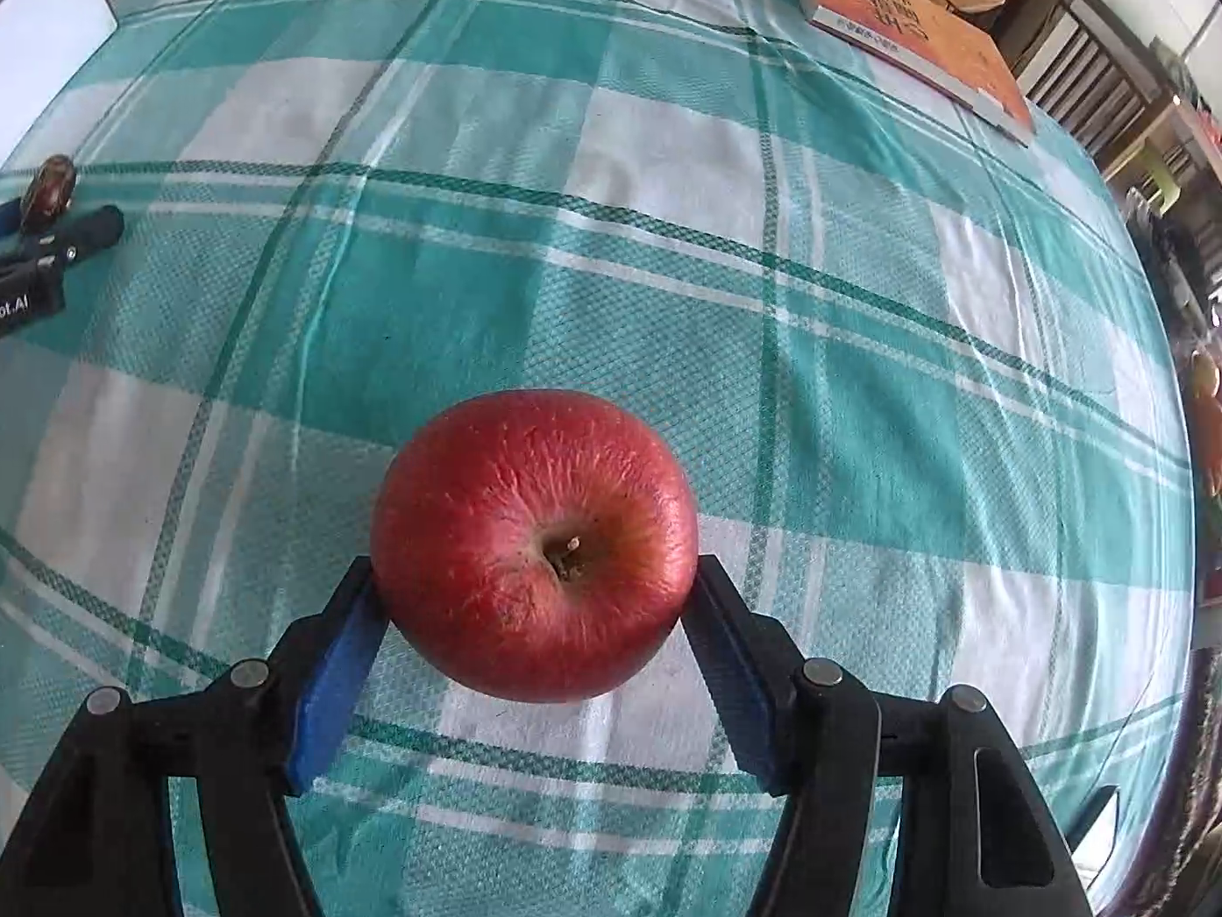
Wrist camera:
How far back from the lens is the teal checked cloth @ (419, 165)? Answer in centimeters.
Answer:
About 18.2 cm.
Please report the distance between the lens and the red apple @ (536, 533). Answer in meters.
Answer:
About 0.091 m.
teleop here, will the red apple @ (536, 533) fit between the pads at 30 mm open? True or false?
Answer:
False.
